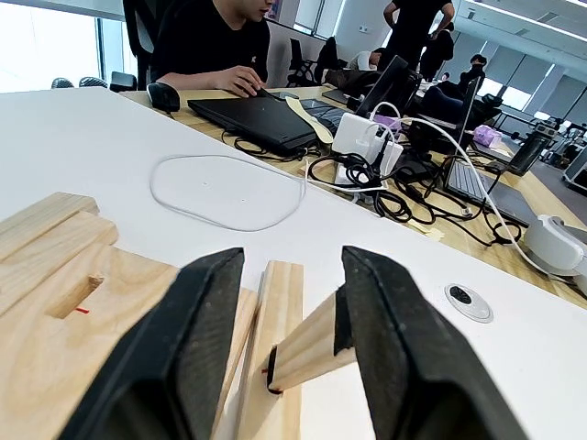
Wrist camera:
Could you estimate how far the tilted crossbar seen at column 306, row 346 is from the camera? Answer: 0.135 metres
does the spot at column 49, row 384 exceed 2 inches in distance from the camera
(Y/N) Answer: Y
